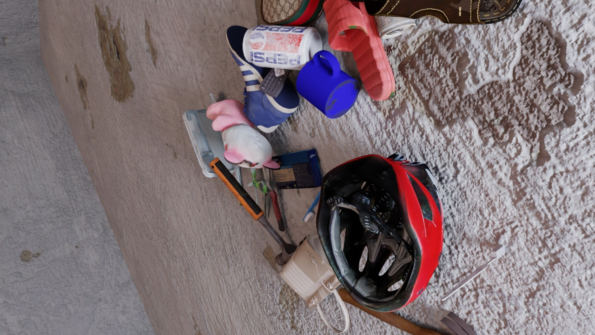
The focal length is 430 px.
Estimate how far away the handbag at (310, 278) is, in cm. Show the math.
Opposite edges: (300, 241), (343, 332)
True size across the view ≈ 22.4 cm
Apparent size = √((343 - 300)² + (332 - 241)²) = 101 px
Distance from the camera = focal length × true size / apparent size = 430 × 22.4 / 101 = 95.4 cm
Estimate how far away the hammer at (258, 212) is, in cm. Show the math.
Opposite edges: (216, 157), (287, 260)
True size across the view ≈ 30.5 cm
Apparent size = √((287 - 216)² + (260 - 157)²) = 125 px
Distance from the camera = focal length × true size / apparent size = 430 × 30.5 / 125 = 104.9 cm
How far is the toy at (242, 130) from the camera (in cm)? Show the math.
Opposite edges: (224, 99), (254, 168)
True size across the view ≈ 17.1 cm
Apparent size = √((254 - 224)² + (168 - 99)²) = 75 px
Distance from the camera = focal length × true size / apparent size = 430 × 17.1 / 75 = 98.0 cm
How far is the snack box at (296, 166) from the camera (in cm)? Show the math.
Opposite edges: (270, 171), (321, 171)
True size across the view ≈ 11.4 cm
Apparent size = 321 - 270 = 51 px
Distance from the camera = focal length × true size / apparent size = 430 × 11.4 / 51 = 96.1 cm
